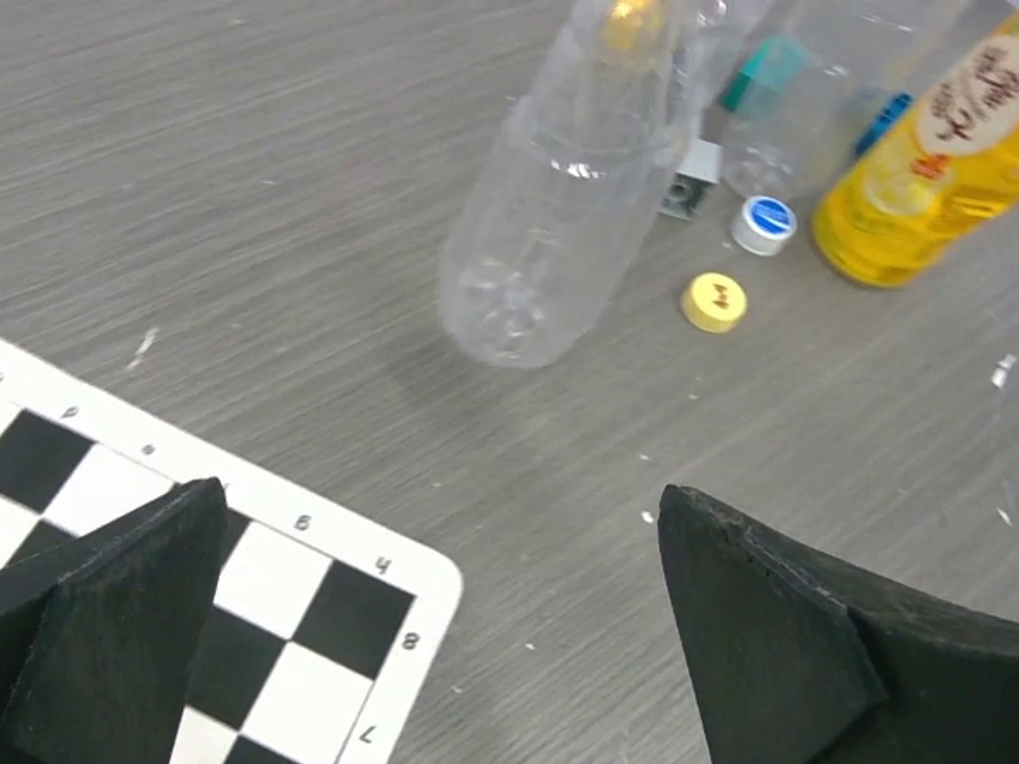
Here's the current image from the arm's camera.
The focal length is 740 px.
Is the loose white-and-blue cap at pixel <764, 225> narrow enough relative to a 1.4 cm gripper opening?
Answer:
nope
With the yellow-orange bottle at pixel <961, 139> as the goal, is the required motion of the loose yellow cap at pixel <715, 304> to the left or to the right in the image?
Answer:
right
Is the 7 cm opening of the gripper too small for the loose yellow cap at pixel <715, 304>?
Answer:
nope
